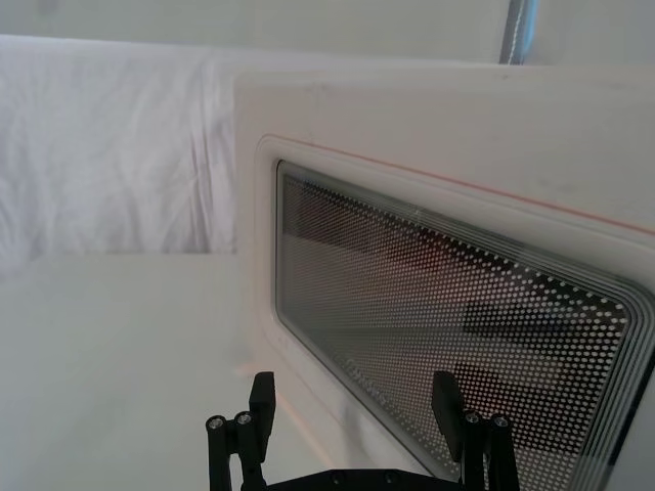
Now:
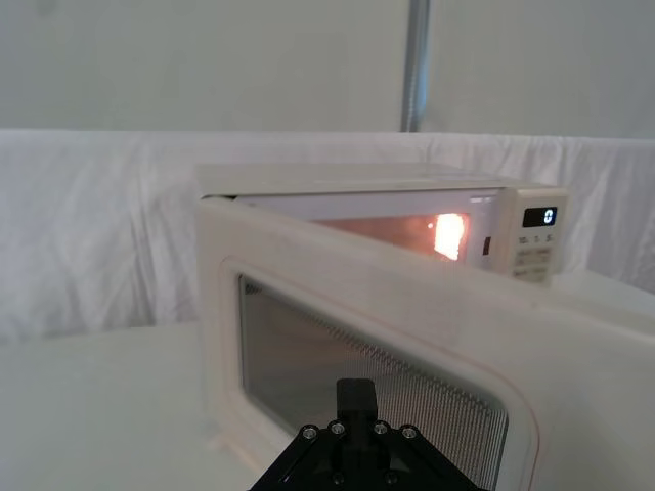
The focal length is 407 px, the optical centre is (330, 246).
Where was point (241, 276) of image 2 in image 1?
[279, 163]
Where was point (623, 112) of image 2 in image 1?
out of view
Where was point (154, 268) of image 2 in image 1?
[212, 196]
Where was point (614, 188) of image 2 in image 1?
out of view
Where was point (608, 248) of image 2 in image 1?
out of view
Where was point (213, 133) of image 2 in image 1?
[282, 52]
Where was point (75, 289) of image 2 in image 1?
[135, 211]
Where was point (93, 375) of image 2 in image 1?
[138, 290]
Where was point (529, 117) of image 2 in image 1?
out of view
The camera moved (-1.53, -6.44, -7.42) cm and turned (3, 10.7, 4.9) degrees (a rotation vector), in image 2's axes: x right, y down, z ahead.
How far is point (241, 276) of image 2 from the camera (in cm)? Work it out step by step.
Match in image 1: (279, 163)
Lens distortion: small
Without the rotation = (279, 163) rotated by (-3, -10.7, -4.9) degrees = (194, 190)
Parallax in y = 190 - 276 = -86 px
Pixels from centre = 190 - 246 = -56 px
Depth = (focal length * move down - pixels from centre * move ahead) / parallax = (407 * (-6.44) - (-56) * (-7.42)) / (-86) = (-2621.08 - 415.52) / (-86) = -3036.6 / (-86) = 35.3 cm
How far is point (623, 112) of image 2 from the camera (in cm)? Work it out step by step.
Match in image 1: out of view, so can't triangulate
Estimated depth ~ 127.9 cm
